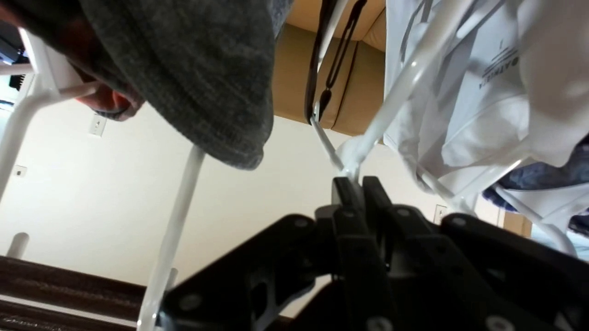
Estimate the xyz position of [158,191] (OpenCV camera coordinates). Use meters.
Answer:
(-0.755, 0.138, 1.844)

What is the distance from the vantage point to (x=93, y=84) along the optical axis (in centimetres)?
20.4

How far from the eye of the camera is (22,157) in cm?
180.6

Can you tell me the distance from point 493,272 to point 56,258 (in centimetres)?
213.5

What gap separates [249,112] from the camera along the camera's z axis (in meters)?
0.151

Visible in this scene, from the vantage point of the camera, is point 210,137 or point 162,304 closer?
point 162,304

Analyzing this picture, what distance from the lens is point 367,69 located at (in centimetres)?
182.7

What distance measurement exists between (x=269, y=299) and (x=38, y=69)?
152 mm

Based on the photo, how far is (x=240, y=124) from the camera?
0.153m

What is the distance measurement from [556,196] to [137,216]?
6.303ft

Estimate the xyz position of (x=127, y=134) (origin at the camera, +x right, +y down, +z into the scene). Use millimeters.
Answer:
(-934, -178, 1867)

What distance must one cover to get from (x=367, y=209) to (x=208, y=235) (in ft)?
5.879

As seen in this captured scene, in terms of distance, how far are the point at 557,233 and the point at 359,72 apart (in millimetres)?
1737

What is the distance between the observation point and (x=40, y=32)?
0.414 feet

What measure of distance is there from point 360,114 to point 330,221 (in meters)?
1.792

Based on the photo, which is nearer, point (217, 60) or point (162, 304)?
point (162, 304)

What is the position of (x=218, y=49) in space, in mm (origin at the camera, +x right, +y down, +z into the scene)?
(-31, -46, 132)

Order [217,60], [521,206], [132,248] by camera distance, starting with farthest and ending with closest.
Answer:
[132,248] > [521,206] > [217,60]

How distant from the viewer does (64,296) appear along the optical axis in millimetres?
158

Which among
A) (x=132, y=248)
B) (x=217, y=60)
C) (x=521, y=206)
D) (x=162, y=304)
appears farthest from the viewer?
(x=132, y=248)

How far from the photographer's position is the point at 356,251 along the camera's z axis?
9.8 cm

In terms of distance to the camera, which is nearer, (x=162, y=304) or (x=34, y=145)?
(x=162, y=304)

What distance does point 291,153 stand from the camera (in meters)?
1.919
